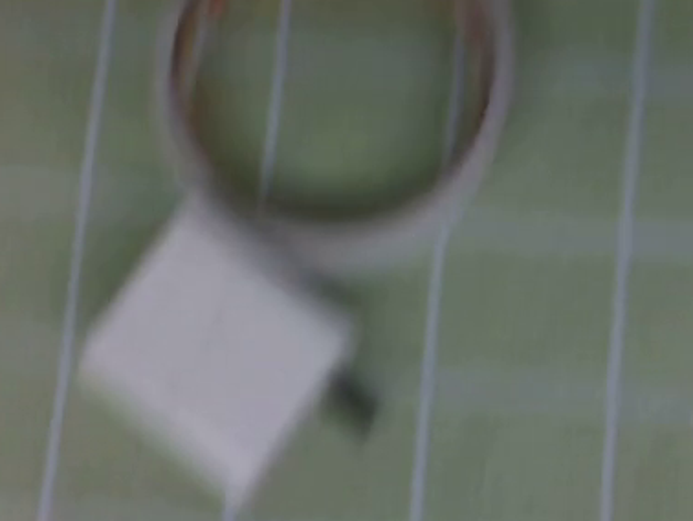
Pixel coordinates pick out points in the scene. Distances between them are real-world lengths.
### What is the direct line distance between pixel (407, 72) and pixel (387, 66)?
0.6 centimeters

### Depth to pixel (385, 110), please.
31.6 centimeters

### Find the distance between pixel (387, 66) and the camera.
31.9 centimeters

